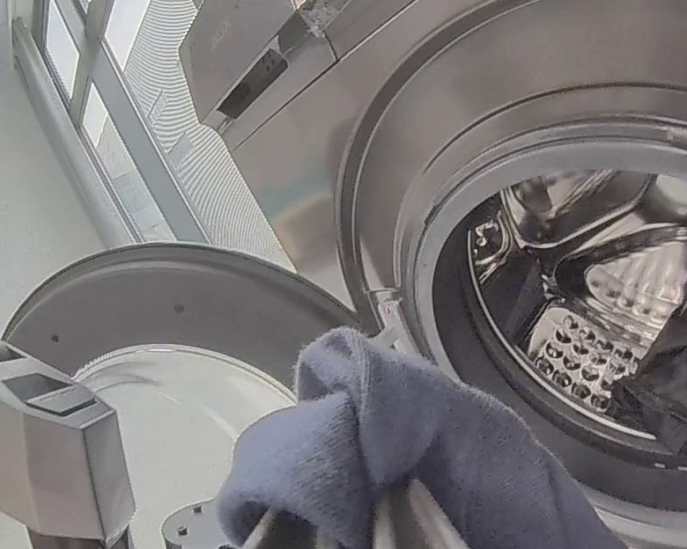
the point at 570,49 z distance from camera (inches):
7
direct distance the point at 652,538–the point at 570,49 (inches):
15
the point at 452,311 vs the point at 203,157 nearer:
point at 452,311
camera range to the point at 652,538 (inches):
12
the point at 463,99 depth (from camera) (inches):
9
